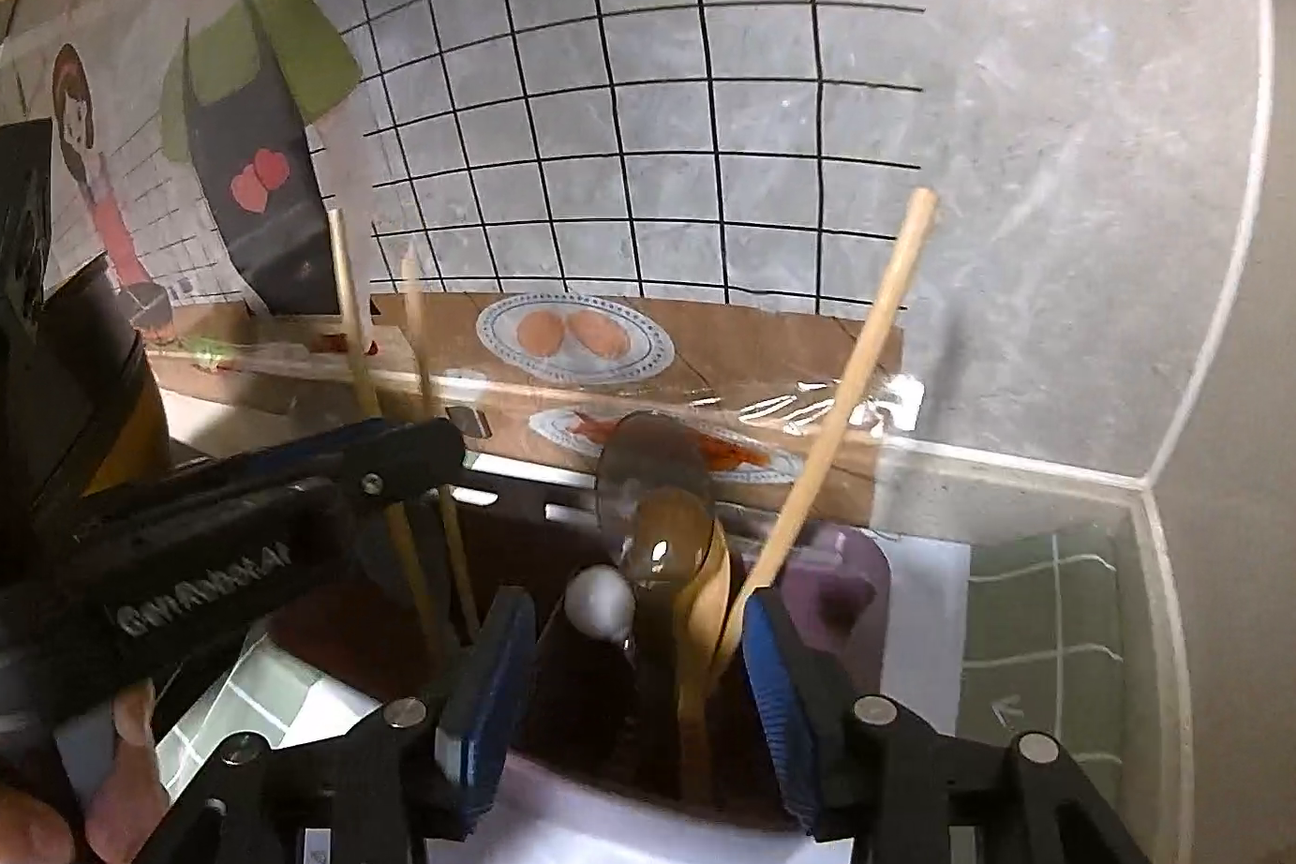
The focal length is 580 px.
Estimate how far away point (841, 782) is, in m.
0.07
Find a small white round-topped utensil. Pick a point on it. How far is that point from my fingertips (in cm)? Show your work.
Where the fingertips would meet: pixel (642, 611), depth ≈ 12.9 cm
Small white round-topped utensil: pixel (599, 601), depth ≈ 16.7 cm
Ahead = object depth - fingertip depth = 16.7 - 12.9 = 3.8 cm
Right of the fingertips ≈ -1.3 cm
Down from the fingertips ≈ 0.8 cm
Straight-line distance = sqrt(ahead^2 + right^2 + down^2) = sqrt(3.8^2 + (-1.3)^2 + 0.8^2) = 4.1 cm
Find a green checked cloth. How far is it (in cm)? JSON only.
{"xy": [1043, 631], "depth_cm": 20.7}
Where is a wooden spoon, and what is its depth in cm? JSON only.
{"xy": [700, 603], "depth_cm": 15.8}
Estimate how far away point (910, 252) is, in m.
0.13
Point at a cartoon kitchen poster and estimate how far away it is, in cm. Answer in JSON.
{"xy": [545, 96], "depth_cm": 20.9}
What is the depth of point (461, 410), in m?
0.35
